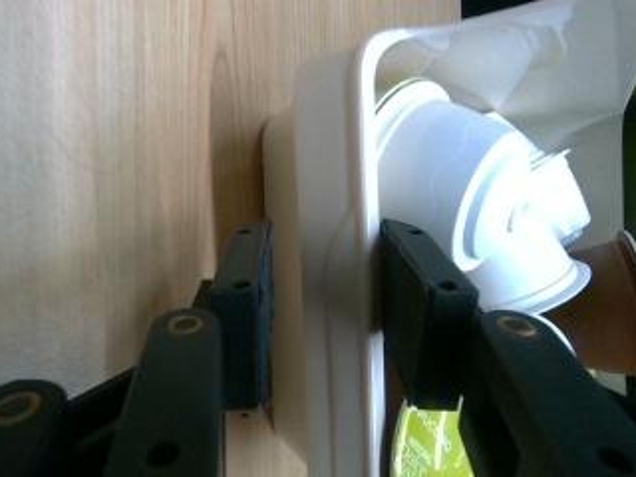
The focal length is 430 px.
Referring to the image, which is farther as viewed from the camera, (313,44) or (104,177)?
(313,44)

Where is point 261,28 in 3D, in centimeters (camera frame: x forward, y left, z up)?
(15.8, 2.1, 7.8)

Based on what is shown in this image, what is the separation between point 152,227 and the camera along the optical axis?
0.366 feet

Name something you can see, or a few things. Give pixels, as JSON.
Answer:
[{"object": "white capsule", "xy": [456, 187]}]

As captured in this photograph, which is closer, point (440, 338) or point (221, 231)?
point (440, 338)

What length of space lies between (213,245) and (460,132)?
0.254 ft

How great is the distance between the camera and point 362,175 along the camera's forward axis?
3.49 inches

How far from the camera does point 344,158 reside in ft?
0.29

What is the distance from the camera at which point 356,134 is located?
3.48 inches

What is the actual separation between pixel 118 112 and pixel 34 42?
23 mm

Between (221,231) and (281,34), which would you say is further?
(281,34)

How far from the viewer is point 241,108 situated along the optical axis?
14.7cm

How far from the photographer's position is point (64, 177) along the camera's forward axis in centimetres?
9.0

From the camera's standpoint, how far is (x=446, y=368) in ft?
0.25

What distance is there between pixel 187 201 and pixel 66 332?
0.05 m

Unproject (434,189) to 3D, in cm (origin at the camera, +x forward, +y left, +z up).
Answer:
(10.9, -2.8, 1.2)

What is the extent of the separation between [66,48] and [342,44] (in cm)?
16.1

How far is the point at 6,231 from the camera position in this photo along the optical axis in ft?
0.26
